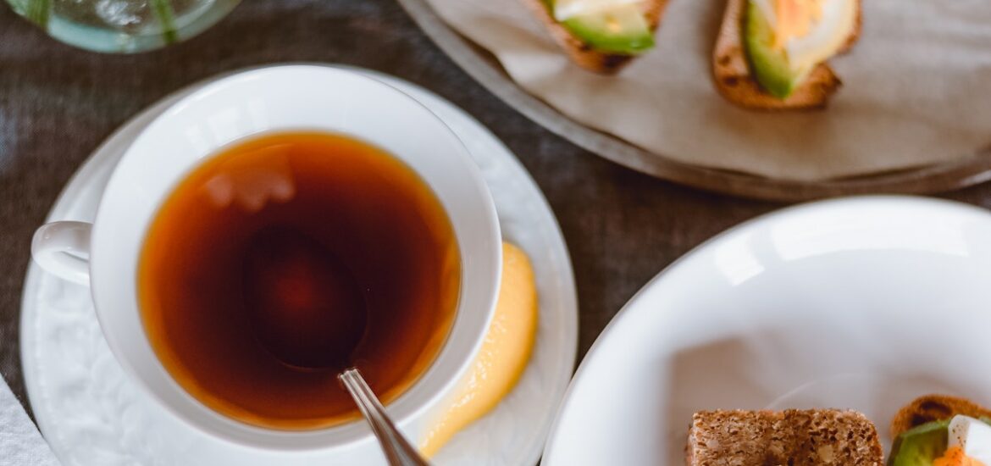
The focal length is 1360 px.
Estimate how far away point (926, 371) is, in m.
0.36
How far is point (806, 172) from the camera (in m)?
0.41
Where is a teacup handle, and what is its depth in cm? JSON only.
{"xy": [63, 250], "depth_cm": 33.2}
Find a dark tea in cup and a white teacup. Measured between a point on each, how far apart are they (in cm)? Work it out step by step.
Dark tea in cup: pixel (298, 278), depth ≈ 36.7 cm
White teacup: pixel (254, 117), depth ≈ 35.2 cm
Gap in the image plane ≈ 4.3 cm
Depth gap = 36.7 - 35.2 = 1.5 cm
Total distance = √(gap in the image plane² + depth gap²) = √(4.3² + 1.5²) = 4.6 cm
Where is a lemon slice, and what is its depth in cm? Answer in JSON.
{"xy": [494, 352], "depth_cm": 35.8}
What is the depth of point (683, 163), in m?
0.40
